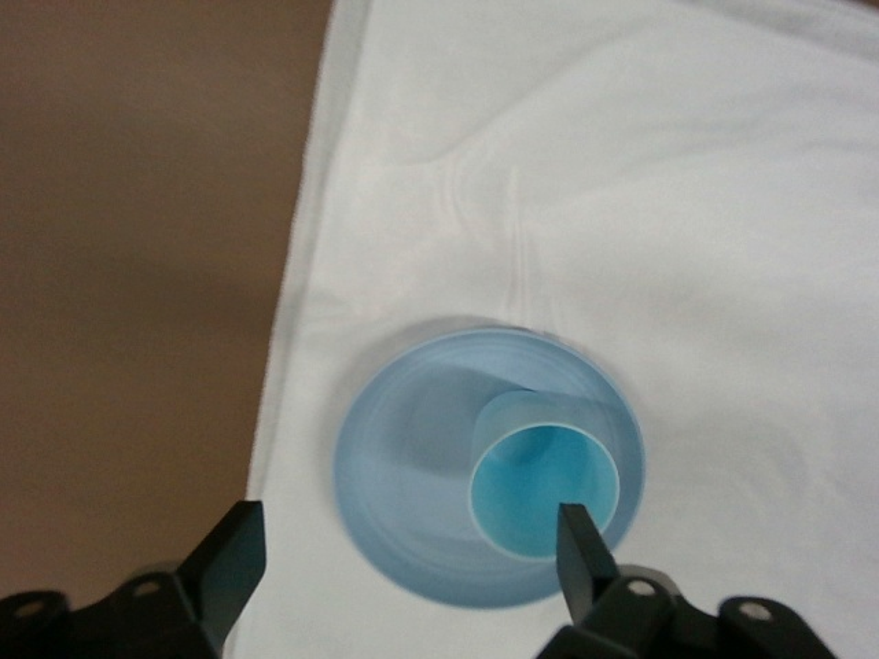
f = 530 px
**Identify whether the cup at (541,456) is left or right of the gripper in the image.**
The cup at (541,456)? right.

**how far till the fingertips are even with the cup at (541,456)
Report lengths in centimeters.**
The cup at (541,456): 17.2 centimeters.

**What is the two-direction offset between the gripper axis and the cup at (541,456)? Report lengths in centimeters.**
Shift 7.2 centimeters right and 3.0 centimeters down.

